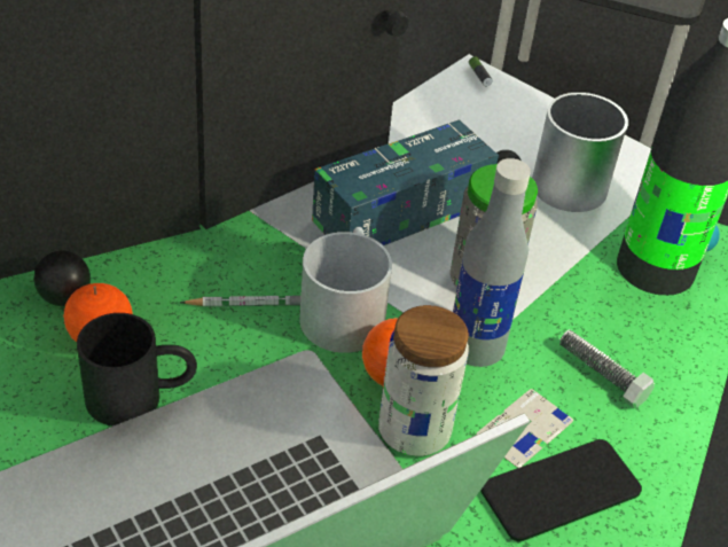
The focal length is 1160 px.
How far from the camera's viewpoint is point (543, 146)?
1.335 metres

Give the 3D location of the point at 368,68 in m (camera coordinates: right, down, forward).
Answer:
(0.005, -0.230, 1.301)

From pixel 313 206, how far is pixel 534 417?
35.1 cm

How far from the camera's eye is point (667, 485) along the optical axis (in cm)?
108.5

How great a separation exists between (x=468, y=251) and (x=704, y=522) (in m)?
1.222

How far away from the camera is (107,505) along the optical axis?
100.7 cm

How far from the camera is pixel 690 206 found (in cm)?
118.2

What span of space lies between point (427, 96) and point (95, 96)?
1.710 ft

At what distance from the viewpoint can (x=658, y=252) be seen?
1.231m

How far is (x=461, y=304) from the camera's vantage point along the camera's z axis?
113.2 centimetres

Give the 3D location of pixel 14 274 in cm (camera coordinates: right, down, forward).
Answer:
(-36.7, 0.1, 121.3)

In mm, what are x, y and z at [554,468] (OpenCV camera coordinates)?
(177, 181, 1078)

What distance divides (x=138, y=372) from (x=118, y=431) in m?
0.065

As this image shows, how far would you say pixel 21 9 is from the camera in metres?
1.017

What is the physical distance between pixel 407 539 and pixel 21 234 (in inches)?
20.39

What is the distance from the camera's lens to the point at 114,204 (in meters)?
1.210

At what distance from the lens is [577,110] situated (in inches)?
53.75

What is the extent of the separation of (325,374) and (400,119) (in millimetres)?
448
